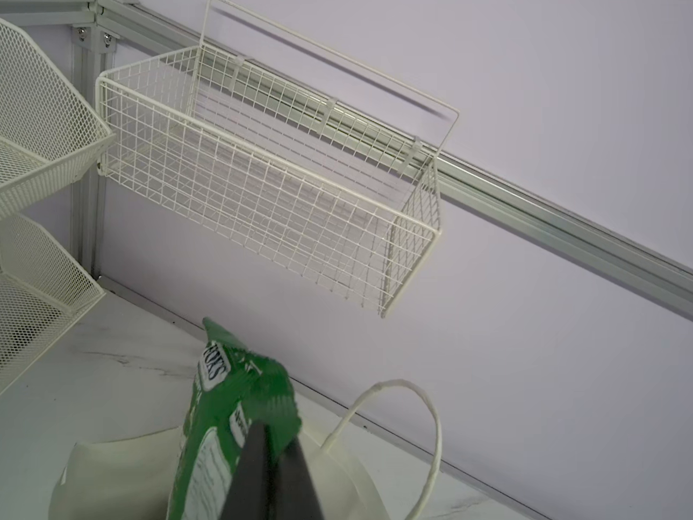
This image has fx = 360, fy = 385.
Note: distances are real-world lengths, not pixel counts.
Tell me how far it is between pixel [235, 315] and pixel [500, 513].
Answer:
The distance is about 18.9in.
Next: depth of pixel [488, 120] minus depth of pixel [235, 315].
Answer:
Estimated -7.6in.
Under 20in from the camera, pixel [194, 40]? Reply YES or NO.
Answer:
YES
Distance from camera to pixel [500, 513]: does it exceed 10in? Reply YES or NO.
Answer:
YES
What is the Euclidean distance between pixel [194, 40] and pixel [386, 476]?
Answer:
Looks like 23.2in.
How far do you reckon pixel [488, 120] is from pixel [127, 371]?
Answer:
I'd say 20.8in.
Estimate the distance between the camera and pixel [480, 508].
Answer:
Somewhere near 23.9in.
